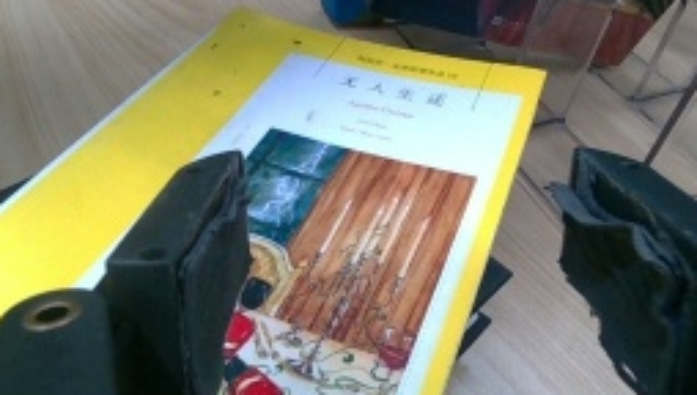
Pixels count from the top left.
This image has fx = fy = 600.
Which one is more distant from the lens: pixel (146, 108) or pixel (462, 237)?
Answer:
Pixel (146, 108).
I want to know how far pixel (39, 325) is from the camera. Use mm.
Answer:
About 65 millimeters.
Is it the case that pixel (476, 316) is closer to the camera than pixel (692, 366)? Return a boolean.
Answer:
False
Range to pixel (286, 119)? Use mm.
Answer:
About 224 millimeters.
In this image, is pixel (34, 248) over 70 millimeters away from the camera? Return a boolean.
Answer:
True
